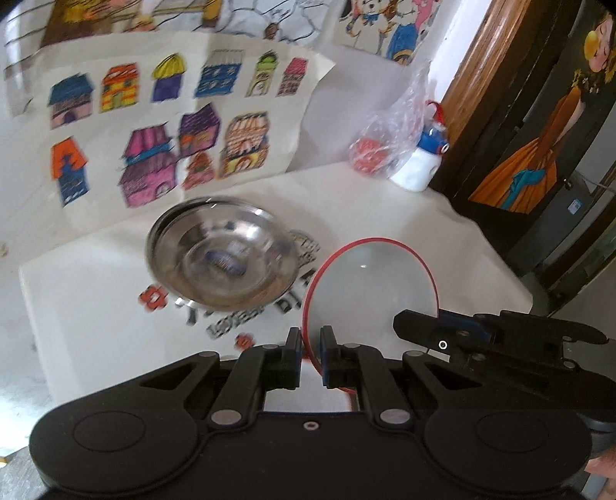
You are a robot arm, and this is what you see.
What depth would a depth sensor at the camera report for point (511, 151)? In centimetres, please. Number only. 72.7
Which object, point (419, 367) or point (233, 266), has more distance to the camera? point (233, 266)
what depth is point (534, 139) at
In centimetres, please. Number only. 69.8
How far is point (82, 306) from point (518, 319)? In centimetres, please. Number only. 38.7
